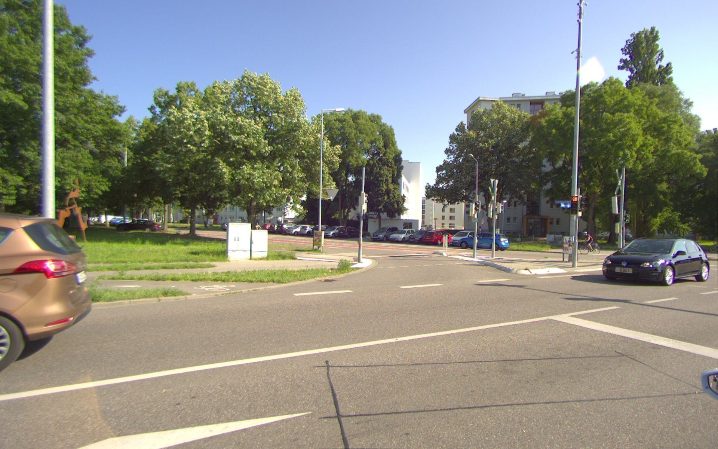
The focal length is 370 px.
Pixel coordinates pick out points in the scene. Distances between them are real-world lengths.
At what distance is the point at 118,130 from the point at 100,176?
5861 millimetres

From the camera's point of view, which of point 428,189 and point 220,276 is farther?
point 428,189

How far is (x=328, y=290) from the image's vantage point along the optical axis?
851 centimetres

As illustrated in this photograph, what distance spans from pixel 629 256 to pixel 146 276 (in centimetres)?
1370

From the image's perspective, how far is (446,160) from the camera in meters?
51.0

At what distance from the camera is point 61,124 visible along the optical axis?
31.4 meters

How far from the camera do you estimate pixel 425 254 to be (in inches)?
814

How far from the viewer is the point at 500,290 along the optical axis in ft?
29.7

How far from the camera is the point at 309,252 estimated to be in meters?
20.1

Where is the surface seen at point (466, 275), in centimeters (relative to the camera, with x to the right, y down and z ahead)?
(334, 148, 1169)

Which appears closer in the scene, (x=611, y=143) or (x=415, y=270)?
(x=415, y=270)

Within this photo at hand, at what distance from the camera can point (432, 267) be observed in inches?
550

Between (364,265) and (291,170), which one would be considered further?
(291,170)

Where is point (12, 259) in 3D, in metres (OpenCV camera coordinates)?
(-3.42, 0.30, 3.61)

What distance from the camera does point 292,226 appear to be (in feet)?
180

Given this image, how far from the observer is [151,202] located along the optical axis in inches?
1784

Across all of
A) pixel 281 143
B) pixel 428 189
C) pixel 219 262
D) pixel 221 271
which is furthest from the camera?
pixel 428 189

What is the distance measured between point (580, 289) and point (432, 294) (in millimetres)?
4199

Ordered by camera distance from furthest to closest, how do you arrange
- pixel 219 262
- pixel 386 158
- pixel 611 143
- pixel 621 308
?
pixel 386 158
pixel 611 143
pixel 219 262
pixel 621 308

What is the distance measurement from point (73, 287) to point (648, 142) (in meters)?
50.2

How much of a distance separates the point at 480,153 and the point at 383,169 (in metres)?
21.5

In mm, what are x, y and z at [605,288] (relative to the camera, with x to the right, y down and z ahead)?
(6397, 1539, 9674)

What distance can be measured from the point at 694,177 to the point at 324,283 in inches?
1932
